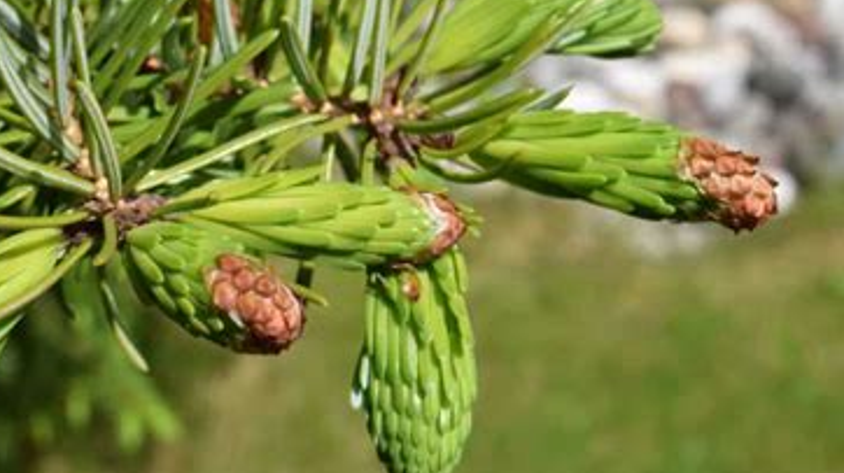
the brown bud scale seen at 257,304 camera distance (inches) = 7.3
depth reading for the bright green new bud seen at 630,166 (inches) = 8.0
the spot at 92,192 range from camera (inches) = 8.0
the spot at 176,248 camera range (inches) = 7.6
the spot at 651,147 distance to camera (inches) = 7.9
